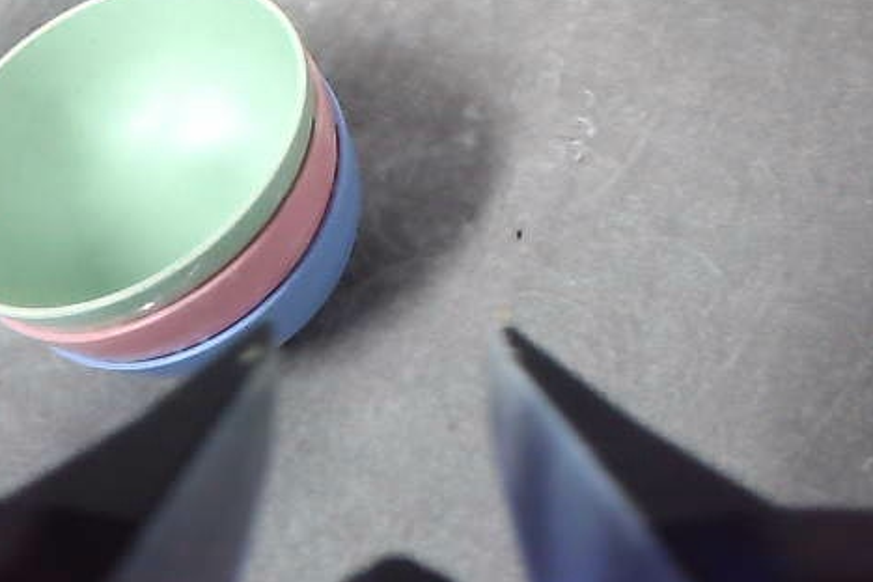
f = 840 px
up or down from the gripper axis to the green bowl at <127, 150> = Down
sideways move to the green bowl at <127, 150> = 11.6 cm to the left
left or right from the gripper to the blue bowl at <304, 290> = Left
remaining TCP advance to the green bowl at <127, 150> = 25.3 cm
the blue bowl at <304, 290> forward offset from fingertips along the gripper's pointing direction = 16.1 cm
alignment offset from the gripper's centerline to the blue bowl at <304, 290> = 2.9 cm to the left and 7.3 cm down
